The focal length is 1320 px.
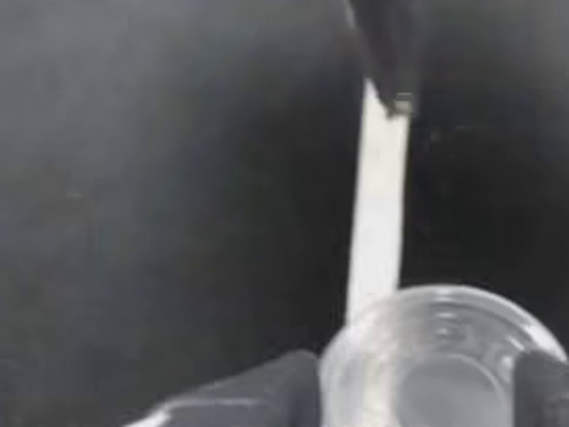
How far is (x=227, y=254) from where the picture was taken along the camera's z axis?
0.263 meters

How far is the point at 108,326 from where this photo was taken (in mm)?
254

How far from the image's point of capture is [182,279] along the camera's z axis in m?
0.260

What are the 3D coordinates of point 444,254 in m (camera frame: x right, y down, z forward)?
(0.032, 0.008, 0.262)

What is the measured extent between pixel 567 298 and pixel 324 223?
0.167 ft

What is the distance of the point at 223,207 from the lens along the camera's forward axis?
0.269m

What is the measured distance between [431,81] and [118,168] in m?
0.069

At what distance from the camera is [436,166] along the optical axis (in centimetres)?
27.4

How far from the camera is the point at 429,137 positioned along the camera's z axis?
0.912 ft

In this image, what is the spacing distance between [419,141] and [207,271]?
53 mm

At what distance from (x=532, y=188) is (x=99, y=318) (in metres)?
0.091

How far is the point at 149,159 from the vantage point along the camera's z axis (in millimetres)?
275

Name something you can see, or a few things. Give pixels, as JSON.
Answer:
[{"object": "clear cup", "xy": [433, 419]}]

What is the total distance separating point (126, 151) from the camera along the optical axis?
0.907ft

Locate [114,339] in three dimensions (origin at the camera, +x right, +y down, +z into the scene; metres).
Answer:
(-0.032, 0.024, 0.253)
